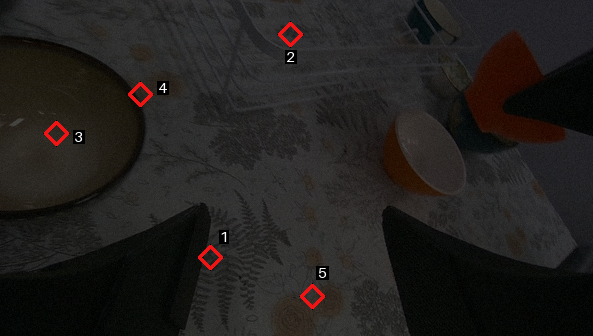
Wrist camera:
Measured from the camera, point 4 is 26.4 centimetres away.
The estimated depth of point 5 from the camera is 26.2 centimetres.
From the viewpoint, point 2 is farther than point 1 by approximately 18.1 centimetres.
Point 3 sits 20.6 centimetres from the camera.
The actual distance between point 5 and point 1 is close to 9.5 centimetres.
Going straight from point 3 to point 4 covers 7.7 centimetres.
